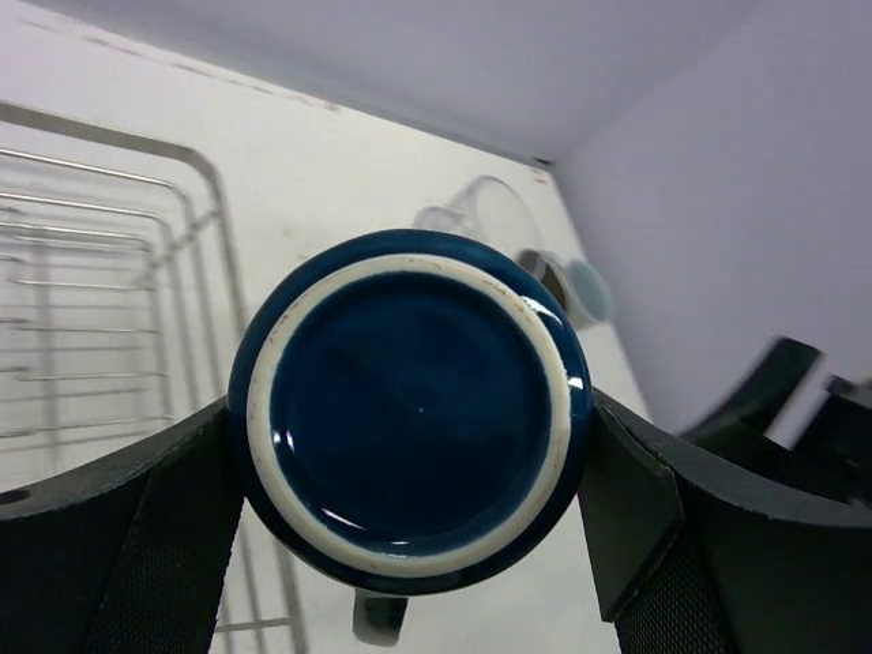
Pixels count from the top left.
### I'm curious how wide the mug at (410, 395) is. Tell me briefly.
Maybe 78 mm.

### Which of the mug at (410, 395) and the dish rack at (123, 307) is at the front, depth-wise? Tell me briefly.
The mug, I think.

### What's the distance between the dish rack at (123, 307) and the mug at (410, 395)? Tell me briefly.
That's roughly 331 mm.

